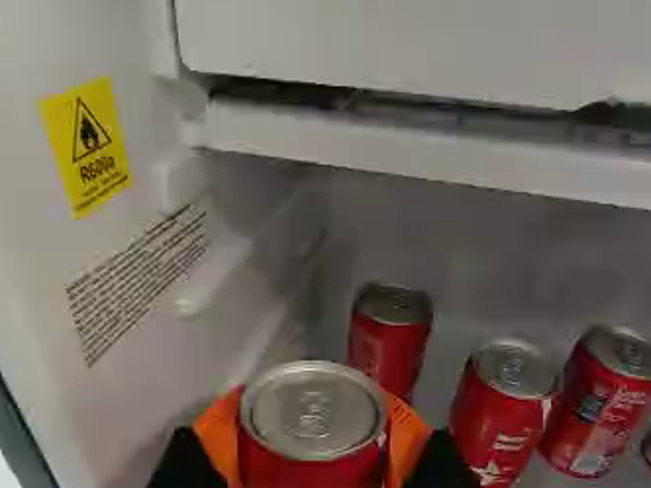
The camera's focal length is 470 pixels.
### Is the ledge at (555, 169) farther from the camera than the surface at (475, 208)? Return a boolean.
False

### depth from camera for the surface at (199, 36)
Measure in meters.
0.161 m

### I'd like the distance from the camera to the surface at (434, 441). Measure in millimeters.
140 mm

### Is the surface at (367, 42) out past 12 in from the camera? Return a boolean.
False

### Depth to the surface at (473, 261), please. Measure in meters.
0.454 m

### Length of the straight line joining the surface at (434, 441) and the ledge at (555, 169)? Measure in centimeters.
9.7 cm

